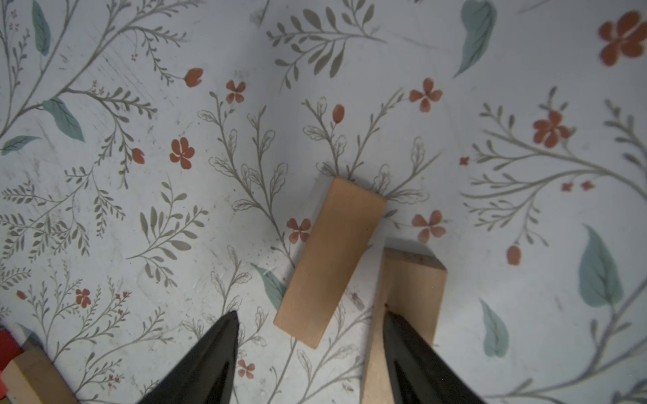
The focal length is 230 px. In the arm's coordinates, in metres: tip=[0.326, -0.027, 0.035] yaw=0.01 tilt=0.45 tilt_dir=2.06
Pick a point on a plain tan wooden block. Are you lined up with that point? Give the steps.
Plain tan wooden block: at (351, 211)
Spot straight below the gripper: (320, 312)
Error right in the picture ≈ 0.013 m
Error up in the picture ≈ 0.045 m
Picture right, in the arm's axes = (cos(yaw), sin(yaw)) = (cos(0.01), sin(0.01)) = (1.000, 0.010)
Picture up, in the arm's axes = (-sin(yaw), cos(yaw)) = (-0.010, 1.000)
Move = error right · picture right + error up · picture up = 0.013 · (1.000, 0.010) + 0.045 · (-0.010, 1.000) = (0.013, 0.045) m
New position = tip + move = (0.326, -0.027) + (0.013, 0.045) = (0.339, 0.018) m
Distance to move = √(0.013² + 0.045²) = 0.047 m
Lined up (within 0.02 m)? 0.047 ≥ 0.02, so no
